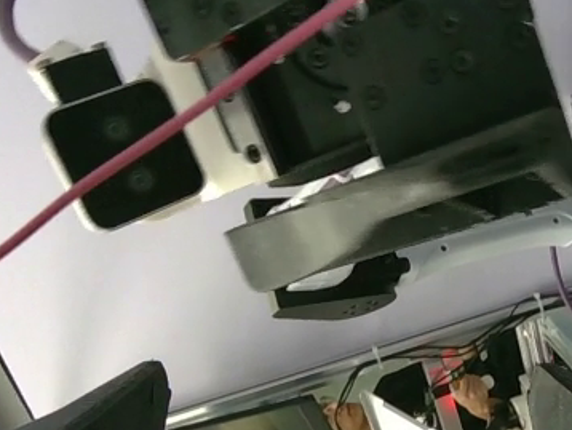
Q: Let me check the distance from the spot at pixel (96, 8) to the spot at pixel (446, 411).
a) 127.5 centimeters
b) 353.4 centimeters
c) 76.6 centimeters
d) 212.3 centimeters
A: c
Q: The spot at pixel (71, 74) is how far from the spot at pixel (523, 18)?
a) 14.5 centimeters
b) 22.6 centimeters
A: a
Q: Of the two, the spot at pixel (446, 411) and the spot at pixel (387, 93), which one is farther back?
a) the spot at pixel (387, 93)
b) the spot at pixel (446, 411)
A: b
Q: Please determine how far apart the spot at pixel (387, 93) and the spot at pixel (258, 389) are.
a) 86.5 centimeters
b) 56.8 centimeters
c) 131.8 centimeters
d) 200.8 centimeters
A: a
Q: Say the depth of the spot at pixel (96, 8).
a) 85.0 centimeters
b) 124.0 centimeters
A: a
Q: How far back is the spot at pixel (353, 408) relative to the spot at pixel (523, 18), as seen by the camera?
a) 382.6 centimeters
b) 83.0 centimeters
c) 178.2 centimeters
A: b
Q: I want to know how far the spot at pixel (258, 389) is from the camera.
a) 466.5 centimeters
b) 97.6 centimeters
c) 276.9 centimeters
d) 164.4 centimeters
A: b
